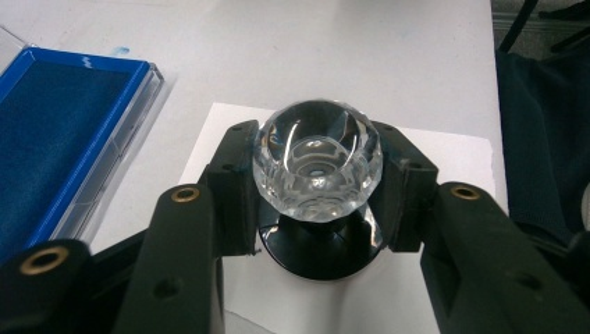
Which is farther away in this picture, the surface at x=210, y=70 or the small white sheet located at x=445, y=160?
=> the surface at x=210, y=70
